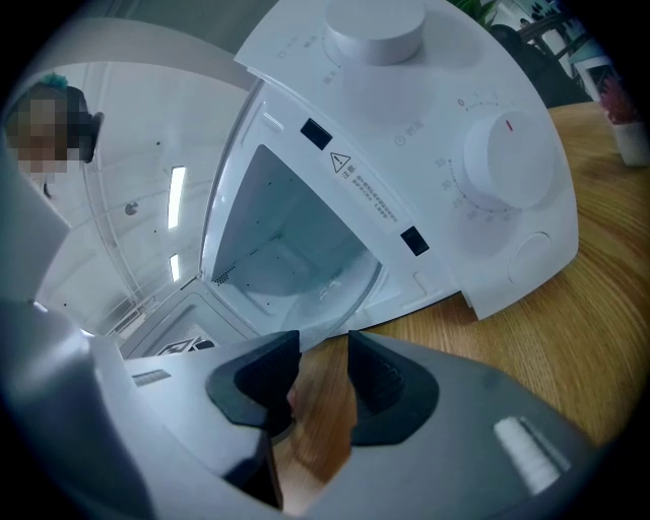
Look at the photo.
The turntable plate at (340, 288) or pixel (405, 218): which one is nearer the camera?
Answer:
Pixel (405, 218) is closest.
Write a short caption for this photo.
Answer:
A gripper in front of an open white microwave on a wooden table.
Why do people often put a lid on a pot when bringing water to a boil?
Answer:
A lid keeps heat and steam in, so the water boils sooner.
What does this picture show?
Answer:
It shows a tilted wrist-camera view of a white microwave with two dials and its door open, with dark gripper tips in the foreground and a wooden surface below.
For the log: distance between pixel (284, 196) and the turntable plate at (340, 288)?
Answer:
Just about 22.0 cm.
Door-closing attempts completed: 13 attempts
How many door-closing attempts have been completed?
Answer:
13 attempts
